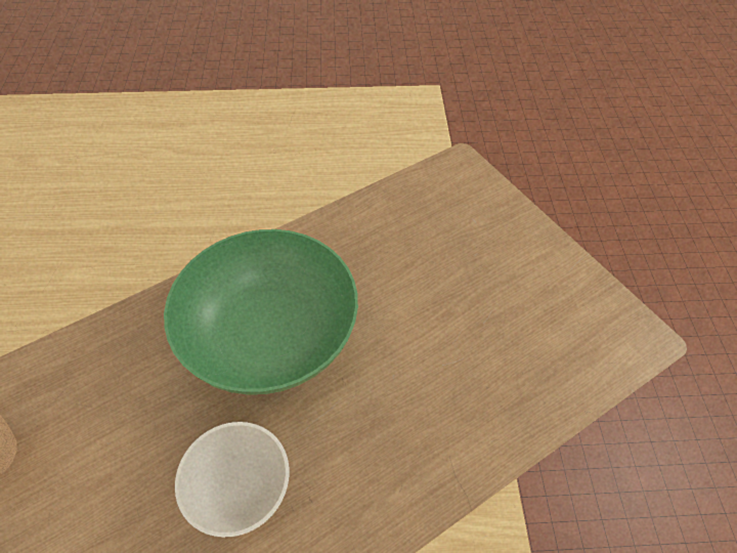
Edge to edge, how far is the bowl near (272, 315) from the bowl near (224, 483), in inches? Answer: 1.1 in
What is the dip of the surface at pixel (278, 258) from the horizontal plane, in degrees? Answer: 52 degrees
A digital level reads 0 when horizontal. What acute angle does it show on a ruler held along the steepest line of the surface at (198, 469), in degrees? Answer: 63 degrees
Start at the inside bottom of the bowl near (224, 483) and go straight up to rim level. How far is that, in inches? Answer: 1.9 in
